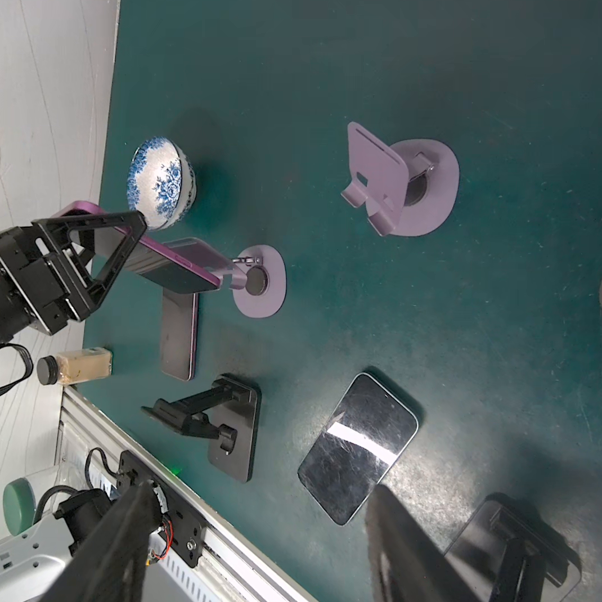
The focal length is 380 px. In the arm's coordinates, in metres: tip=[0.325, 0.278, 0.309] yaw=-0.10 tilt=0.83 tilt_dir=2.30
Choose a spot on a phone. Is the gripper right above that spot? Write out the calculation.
Phone: at (371, 427)
Going straight down, the gripper lands at: (470, 375)
Offset right in the picture ≈ -0.086 m
Offset up in the picture ≈ -0.055 m
Picture right, in the arm's axes = (cos(yaw), sin(yaw)) = (cos(-0.10), sin(-0.10)) = (0.995, -0.100)
Picture up, in the arm's axes = (-sin(yaw), cos(yaw)) = (0.100, 0.995)
Move = offset right * picture right + offset up * picture up = -0.086 * (0.995, -0.100) + (-0.055) * (0.100, 0.995) = (-0.091, -0.046) m
New position = tip + move = (0.325, 0.278) + (-0.091, -0.046) = (0.234, 0.232) m
Length of the move = sqrt((-0.091)^2 + (-0.046)^2) = 0.102 m
Lined up (within 0.02 m)? 0.102 >= 0.02, so no
